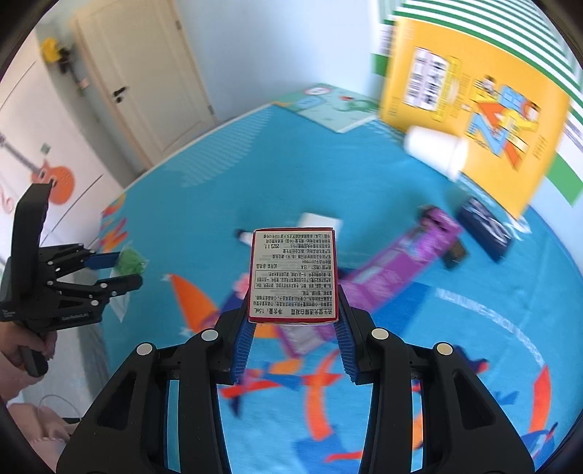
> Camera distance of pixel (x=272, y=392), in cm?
17.8 centimetres
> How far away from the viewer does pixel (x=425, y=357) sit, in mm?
64 millimetres
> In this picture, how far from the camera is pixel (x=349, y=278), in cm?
21.3 centimetres
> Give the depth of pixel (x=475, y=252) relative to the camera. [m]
0.214 metres
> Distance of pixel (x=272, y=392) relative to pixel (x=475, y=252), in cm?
28.4 centimetres
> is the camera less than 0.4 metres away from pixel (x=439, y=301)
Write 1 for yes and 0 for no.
1
